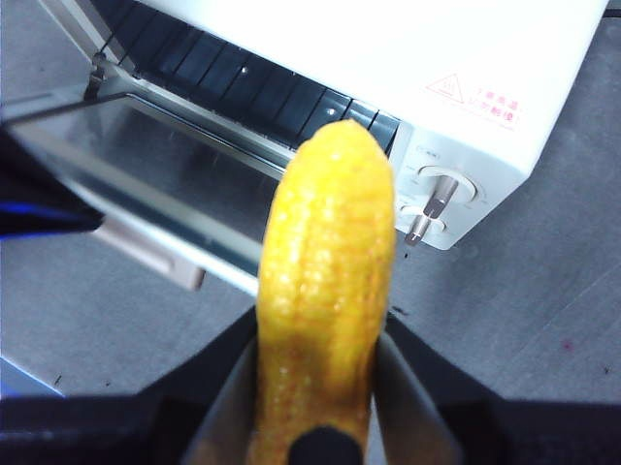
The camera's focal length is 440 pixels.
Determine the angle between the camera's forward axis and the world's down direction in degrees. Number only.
15
